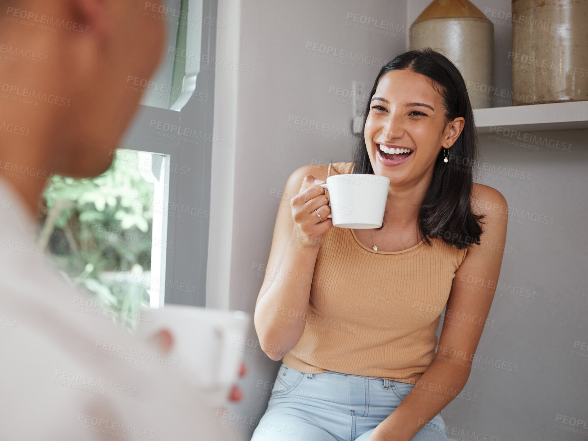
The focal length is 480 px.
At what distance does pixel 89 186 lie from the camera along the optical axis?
0.64m

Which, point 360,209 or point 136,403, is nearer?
point 136,403

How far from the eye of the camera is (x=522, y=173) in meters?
1.52

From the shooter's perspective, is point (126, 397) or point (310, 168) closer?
point (126, 397)

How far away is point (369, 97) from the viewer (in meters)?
1.17

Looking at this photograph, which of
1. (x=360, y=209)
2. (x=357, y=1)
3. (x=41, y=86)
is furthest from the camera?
(x=357, y=1)

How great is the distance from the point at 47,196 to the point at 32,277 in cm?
26

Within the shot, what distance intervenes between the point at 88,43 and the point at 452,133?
930 mm

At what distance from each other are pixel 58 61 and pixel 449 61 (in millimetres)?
957

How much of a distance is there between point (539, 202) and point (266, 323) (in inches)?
39.8

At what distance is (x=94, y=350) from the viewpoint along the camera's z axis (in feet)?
0.73

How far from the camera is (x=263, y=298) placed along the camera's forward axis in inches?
39.3

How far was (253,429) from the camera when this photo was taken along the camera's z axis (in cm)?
108

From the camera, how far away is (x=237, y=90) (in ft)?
3.27

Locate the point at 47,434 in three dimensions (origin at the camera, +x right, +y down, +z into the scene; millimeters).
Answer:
(-112, 97, 218)

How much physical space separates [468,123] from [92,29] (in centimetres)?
100

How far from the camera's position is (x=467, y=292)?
110 centimetres

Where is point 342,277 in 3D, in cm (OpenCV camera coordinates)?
(10, 12, 104)

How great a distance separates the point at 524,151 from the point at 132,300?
1.28 m

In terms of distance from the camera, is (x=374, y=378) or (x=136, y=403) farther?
(x=374, y=378)

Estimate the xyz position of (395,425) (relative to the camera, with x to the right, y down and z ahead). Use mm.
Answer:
(195, 395, 925)

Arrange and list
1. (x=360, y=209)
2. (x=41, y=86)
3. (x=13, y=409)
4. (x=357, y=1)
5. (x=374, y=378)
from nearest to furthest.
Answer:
(x=13, y=409), (x=41, y=86), (x=360, y=209), (x=374, y=378), (x=357, y=1)

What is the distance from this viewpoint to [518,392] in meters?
1.52
